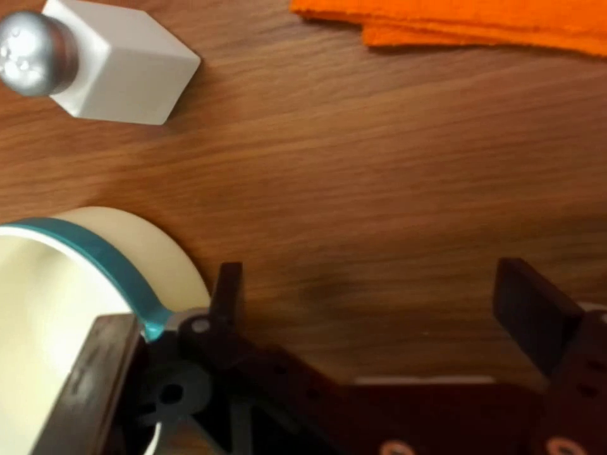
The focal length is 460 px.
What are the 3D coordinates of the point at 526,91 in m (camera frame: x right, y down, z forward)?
(0.082, -0.050, 0.174)

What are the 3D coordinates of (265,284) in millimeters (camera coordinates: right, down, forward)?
(-19, 28, 226)

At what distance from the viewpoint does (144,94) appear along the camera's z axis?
0.18m

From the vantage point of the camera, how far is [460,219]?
192 millimetres

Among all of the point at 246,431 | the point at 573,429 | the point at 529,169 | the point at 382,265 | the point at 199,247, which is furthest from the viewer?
the point at 199,247

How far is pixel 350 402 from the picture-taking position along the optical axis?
0.08m

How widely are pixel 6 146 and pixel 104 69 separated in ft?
0.45

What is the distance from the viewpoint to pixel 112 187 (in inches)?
9.38

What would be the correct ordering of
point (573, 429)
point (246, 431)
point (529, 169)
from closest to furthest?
point (573, 429)
point (246, 431)
point (529, 169)

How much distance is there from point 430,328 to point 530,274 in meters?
0.07

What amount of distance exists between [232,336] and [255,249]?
11.4cm

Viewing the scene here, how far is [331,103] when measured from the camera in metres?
0.20

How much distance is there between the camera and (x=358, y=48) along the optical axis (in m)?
0.19

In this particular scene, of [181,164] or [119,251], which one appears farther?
[181,164]

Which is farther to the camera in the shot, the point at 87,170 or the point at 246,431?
the point at 87,170

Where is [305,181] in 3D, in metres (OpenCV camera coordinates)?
(0.001, -0.021, 0.208)

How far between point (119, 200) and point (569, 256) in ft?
0.69

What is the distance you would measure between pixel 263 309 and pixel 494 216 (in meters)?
0.11

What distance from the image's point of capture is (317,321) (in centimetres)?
22.3

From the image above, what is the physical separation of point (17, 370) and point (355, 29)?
23.9 centimetres

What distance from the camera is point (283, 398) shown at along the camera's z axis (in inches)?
3.26

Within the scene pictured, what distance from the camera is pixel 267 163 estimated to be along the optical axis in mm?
211

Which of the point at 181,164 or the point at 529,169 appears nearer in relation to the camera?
the point at 529,169
